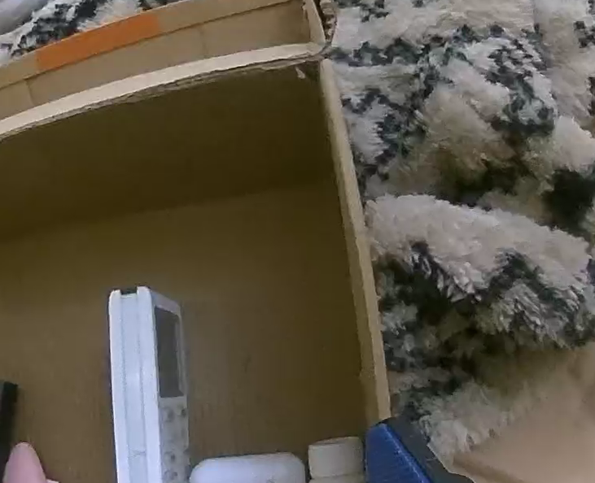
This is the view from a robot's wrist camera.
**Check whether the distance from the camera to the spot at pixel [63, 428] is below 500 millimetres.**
Yes

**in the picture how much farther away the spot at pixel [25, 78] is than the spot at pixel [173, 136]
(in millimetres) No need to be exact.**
Approximately 132 millimetres

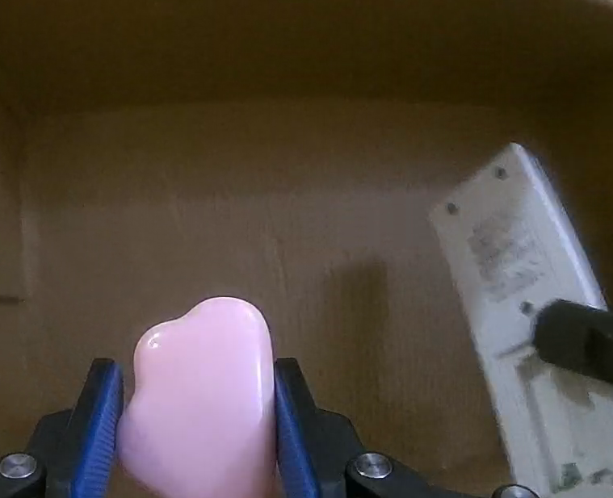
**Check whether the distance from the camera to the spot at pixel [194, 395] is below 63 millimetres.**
No

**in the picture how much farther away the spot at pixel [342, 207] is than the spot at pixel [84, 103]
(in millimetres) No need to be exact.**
Approximately 34 millimetres

